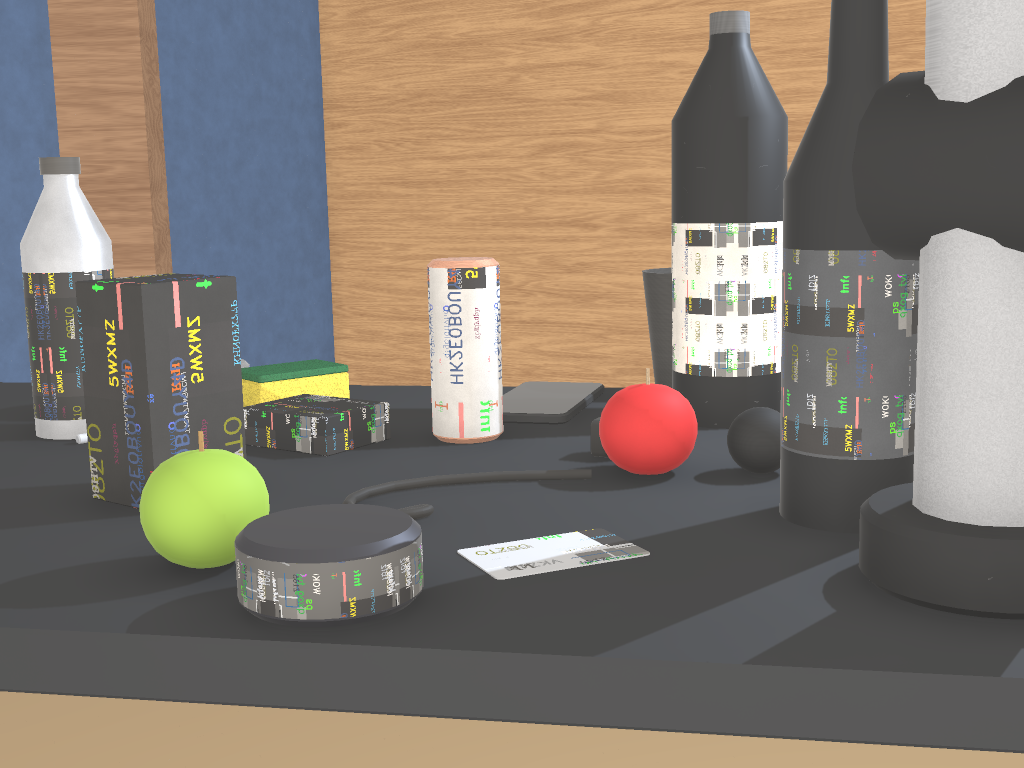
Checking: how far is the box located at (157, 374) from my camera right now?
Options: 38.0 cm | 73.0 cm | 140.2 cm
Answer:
73.0 cm
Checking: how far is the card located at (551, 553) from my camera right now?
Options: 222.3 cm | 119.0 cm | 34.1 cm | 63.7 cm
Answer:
63.7 cm
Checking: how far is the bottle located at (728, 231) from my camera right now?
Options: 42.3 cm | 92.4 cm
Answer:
92.4 cm
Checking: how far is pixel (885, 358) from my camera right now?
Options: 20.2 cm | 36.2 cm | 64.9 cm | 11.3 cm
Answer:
64.9 cm
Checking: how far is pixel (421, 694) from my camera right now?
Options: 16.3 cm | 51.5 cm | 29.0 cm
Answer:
51.5 cm
